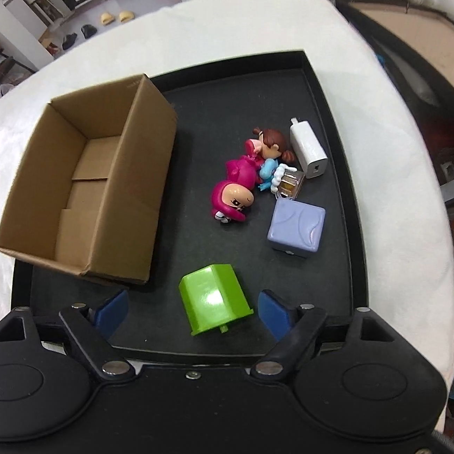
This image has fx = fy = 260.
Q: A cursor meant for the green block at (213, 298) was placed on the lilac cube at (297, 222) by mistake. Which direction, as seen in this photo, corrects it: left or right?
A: left
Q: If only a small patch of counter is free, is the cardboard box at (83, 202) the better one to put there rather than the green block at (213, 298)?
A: no
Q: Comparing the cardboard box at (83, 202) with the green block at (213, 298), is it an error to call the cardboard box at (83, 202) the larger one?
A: no
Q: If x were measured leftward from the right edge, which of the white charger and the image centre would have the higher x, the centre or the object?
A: the centre
